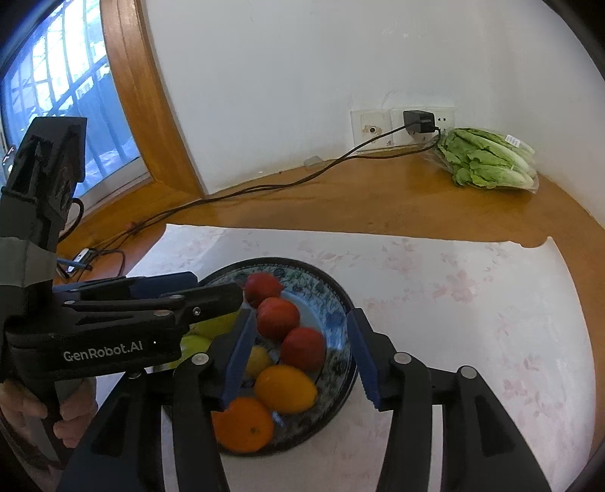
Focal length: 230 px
the point at (267, 317) vs the point at (223, 97) nearer camera:
the point at (267, 317)
the point at (142, 225) vs the point at (268, 375) nearer camera:
the point at (268, 375)
est. distance the point at (202, 72) to the point at (223, 97):
3 inches
Euclidean the point at (427, 95)–the point at (258, 358):
22 inches
the point at (258, 358) depth (from camera):
6 inches
z offset the point at (427, 95) from the point at (202, 72):
3 inches
distance the point at (267, 317) to the point at (142, 225):
18 inches
